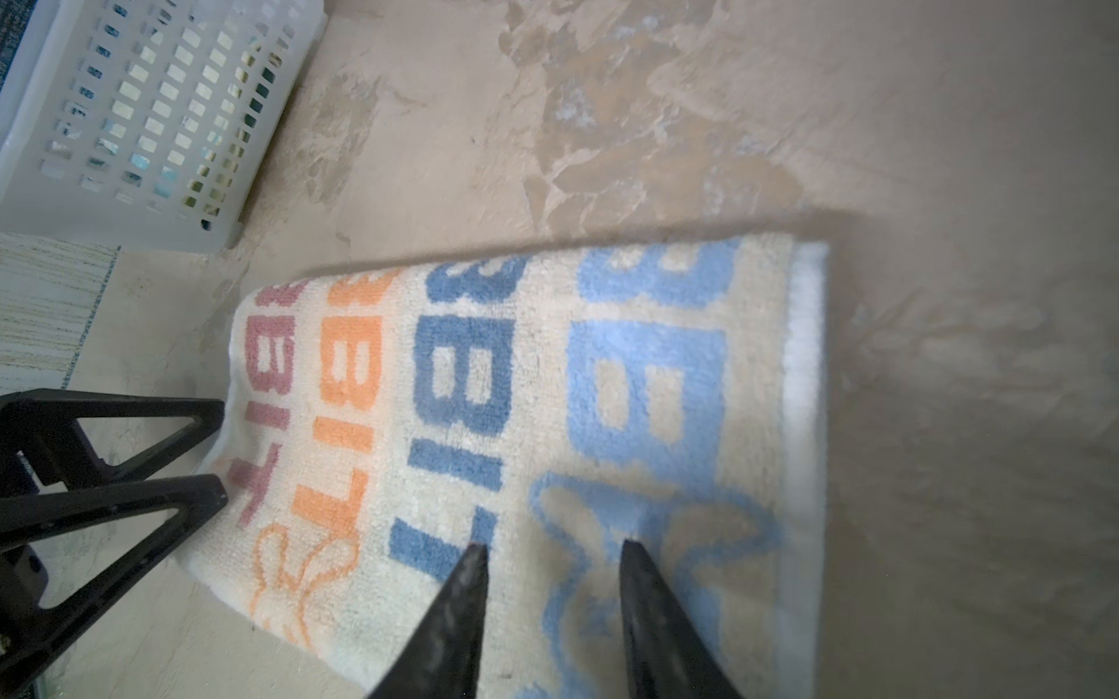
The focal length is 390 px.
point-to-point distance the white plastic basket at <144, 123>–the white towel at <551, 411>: 29.0 cm
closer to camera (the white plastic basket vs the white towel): The white towel
